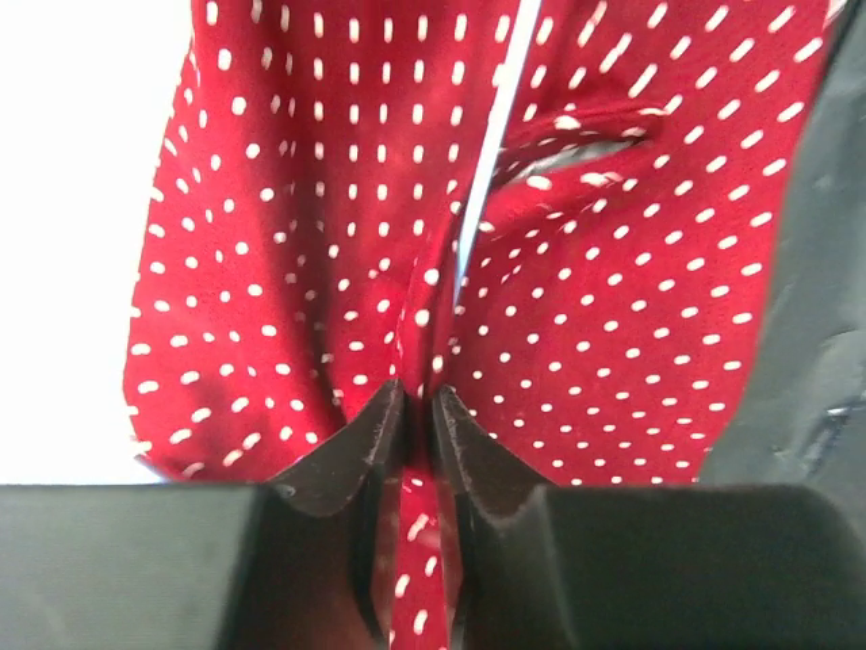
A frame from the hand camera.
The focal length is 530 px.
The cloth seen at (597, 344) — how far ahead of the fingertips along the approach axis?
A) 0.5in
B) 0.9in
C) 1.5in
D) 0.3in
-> C
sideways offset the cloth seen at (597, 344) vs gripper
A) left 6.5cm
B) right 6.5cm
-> B
